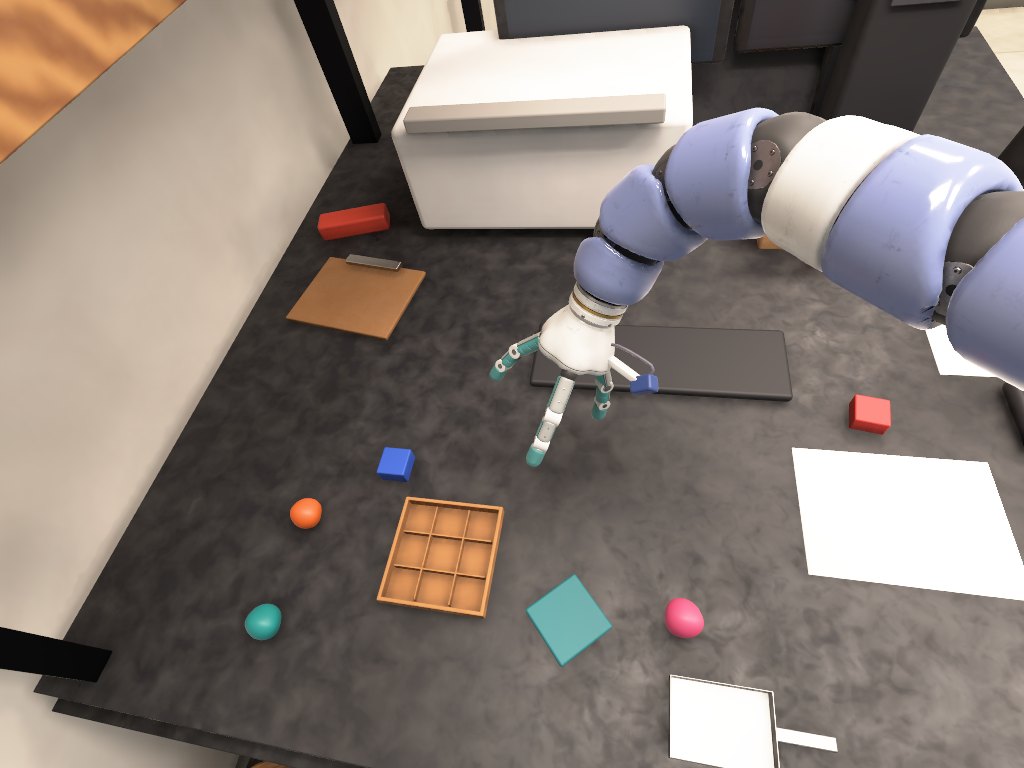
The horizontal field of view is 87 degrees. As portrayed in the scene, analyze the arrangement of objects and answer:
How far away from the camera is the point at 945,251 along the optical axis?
11.64 inches

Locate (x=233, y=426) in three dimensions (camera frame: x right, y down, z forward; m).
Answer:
(-0.543, 0.083, 1.047)

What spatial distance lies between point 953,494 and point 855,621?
0.830 feet

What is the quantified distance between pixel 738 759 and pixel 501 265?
95.1 cm

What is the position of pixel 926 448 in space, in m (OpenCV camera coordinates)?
(0.641, 0.100, 0.829)

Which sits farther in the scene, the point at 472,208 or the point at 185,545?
the point at 472,208

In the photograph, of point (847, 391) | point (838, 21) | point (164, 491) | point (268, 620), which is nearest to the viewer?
point (268, 620)

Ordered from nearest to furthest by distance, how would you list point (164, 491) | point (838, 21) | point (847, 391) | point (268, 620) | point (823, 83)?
point (268, 620)
point (847, 391)
point (164, 491)
point (838, 21)
point (823, 83)

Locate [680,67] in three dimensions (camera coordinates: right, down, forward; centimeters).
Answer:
(32.7, -61.4, 104.1)

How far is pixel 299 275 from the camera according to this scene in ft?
4.189

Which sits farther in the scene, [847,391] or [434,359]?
[434,359]

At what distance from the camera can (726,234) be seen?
1.394 feet

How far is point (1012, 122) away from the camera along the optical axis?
1.226 m

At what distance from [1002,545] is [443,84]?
1251mm

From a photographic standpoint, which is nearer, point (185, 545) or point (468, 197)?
point (185, 545)

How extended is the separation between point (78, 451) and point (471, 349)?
2.293 feet

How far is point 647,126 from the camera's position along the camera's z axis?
96.7 centimetres

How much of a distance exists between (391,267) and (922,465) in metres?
1.050

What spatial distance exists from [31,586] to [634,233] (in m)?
1.050

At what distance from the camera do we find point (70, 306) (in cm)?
88.4

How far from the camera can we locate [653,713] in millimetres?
686

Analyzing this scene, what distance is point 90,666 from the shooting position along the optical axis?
0.796 m

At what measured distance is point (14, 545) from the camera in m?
0.823
